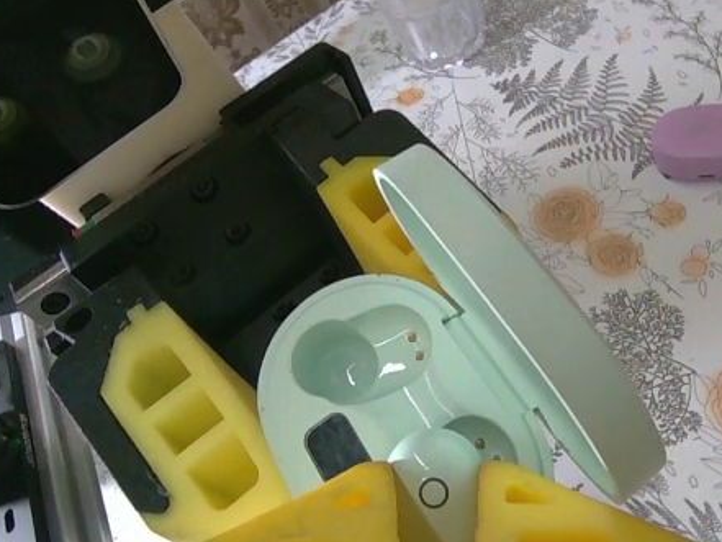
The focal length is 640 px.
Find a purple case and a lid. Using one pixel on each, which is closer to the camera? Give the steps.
Purple case: at (701, 141), depth ≈ 35.2 cm
Lid: at (583, 395), depth ≈ 7.6 cm
Depths: 7.6 < 35.2
Answer: lid
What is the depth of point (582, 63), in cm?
45.4
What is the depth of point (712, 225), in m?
0.348
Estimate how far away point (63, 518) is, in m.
0.375
